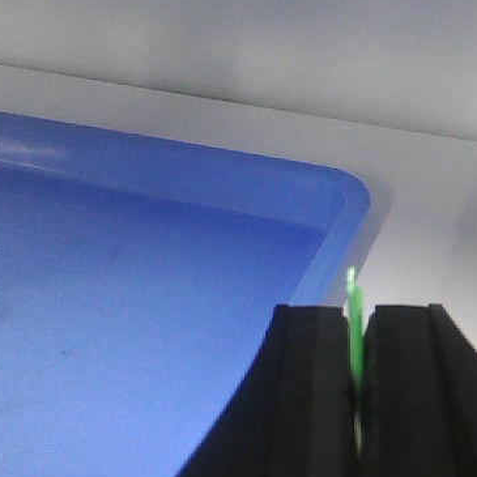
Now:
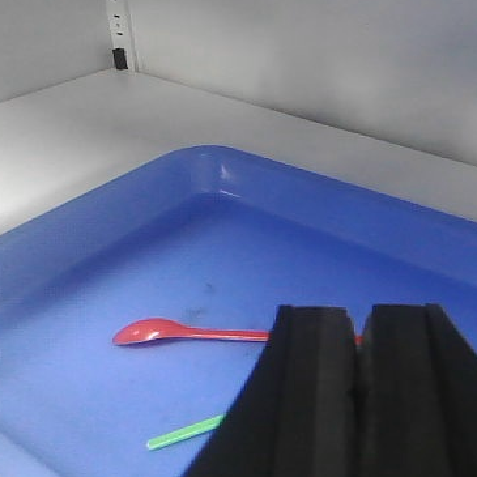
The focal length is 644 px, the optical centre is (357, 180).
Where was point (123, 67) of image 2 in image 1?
out of view
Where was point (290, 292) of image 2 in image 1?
[40, 247]
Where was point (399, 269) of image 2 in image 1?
[163, 208]
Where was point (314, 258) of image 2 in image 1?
[69, 208]
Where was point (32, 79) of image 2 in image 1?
out of view
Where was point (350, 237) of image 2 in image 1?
[112, 183]
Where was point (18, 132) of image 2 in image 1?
out of view
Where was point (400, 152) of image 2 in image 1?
[175, 99]
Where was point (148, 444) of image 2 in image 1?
out of view
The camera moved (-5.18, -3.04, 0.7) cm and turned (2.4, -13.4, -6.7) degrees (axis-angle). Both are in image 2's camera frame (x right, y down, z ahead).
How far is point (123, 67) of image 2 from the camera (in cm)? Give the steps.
Same point in image 1: out of view, so can't triangulate
Depth ≈ 74.6 cm
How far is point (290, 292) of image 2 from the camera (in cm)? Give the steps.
Same point in image 1: (40, 247)
Lens distortion: small
With the camera's turn undone = (40, 247) rotated by (-2.4, 13.4, 6.7) degrees = (203, 242)
Parallax in x = 203 − 290 = -87 px
Pixels from centre = 203 − 357 = -154 px
Depth = (focal length × move right − pixels from centre × move ahead) ÷ parallax = (644 × (-5.18) − (-154) × 0.7) ÷ (-87) = (-3335.92 − (-107.8)) ÷ (-87) = -3228.12 ÷ (-87) = 37.1 cm
